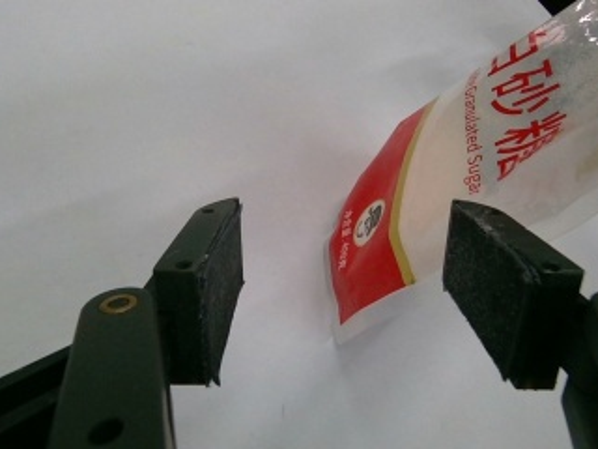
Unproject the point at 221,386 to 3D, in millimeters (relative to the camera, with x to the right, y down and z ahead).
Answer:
(-30, 62, 156)

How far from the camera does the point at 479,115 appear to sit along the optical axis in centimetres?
14.7

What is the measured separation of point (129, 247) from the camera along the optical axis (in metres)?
0.165

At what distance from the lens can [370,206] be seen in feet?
0.577

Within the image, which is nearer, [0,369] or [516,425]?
[0,369]

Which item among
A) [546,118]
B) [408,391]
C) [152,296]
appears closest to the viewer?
[152,296]

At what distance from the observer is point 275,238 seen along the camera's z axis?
0.197m

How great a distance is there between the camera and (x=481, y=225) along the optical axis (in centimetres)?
8.8

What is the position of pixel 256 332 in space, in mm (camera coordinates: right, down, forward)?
(-18, 45, 172)

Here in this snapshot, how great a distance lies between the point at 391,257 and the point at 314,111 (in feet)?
0.437

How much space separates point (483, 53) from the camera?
1.264ft

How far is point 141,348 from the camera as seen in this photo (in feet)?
0.198

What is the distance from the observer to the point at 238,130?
21.6cm

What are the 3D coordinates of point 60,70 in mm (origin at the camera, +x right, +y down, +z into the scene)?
(-110, -71, 187)

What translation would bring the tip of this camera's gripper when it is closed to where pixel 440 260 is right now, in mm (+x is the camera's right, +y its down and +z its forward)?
(31, 9, 9)

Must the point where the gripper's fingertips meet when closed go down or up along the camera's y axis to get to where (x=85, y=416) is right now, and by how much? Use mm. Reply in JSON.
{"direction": "down", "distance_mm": 21}

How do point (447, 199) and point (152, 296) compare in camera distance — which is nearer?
point (152, 296)

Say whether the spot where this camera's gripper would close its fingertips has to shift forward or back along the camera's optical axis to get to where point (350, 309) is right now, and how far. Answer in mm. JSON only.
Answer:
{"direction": "forward", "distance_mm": 52}

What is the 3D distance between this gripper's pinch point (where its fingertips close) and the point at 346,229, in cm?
7.6

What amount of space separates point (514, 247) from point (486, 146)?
0.238 ft

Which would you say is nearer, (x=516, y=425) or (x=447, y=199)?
(x=447, y=199)

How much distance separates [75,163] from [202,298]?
0.422ft

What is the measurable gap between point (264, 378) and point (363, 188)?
94mm

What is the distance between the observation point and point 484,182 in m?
0.131

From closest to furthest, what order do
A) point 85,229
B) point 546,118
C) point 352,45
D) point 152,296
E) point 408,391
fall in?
point 152,296
point 546,118
point 85,229
point 408,391
point 352,45

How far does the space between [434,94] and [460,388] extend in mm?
218

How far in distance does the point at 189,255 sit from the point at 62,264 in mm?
100
